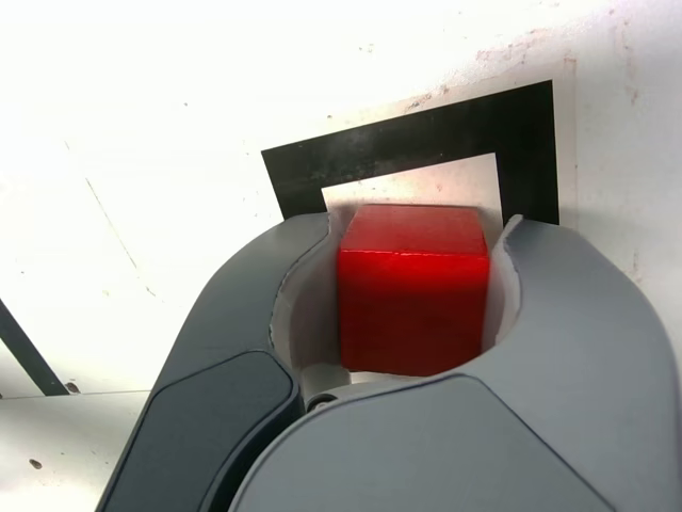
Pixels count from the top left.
- Which of the spot at 266,121 and the spot at 473,389 is the camera farther from?
= spot at 266,121
- camera to the spot at 404,210 distance pls
Use millimeters. Number only.
= 140
- Determine whether the spot at 388,328 is positioned at a distance of less than 91 mm from the camera. Return a boolean.
= False
